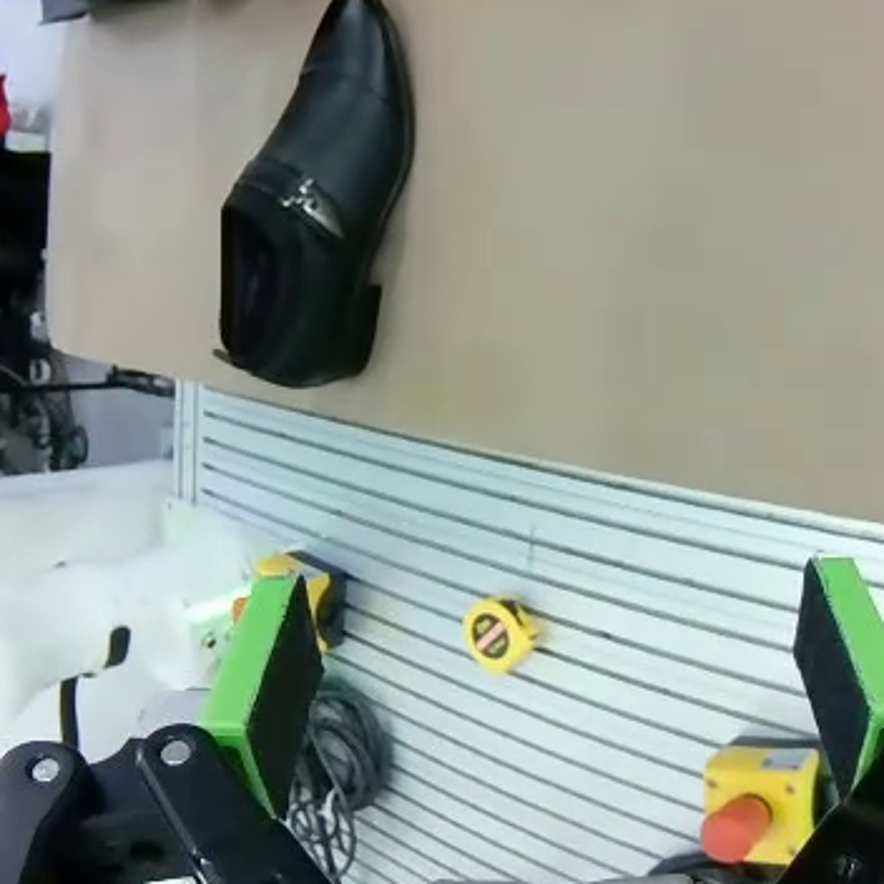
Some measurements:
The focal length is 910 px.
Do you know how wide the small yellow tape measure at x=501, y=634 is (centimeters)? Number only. 6.0
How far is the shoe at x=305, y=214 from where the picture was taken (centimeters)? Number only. 55.0
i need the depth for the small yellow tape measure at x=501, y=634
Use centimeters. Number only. 71.3
